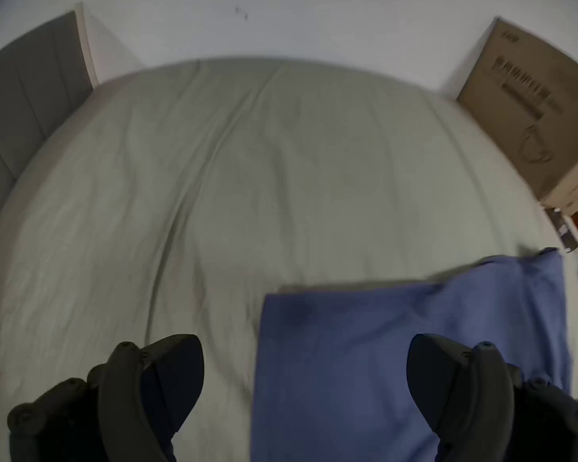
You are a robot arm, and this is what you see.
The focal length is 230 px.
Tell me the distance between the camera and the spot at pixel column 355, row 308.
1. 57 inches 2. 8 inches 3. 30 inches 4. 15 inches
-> 2
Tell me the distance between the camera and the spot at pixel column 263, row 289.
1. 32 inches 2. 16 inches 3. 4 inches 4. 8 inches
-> 4
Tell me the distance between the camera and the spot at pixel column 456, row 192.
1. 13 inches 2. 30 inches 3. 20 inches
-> 1
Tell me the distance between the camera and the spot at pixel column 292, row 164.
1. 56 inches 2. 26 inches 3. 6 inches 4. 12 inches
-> 4
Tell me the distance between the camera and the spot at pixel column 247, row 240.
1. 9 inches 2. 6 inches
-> 1
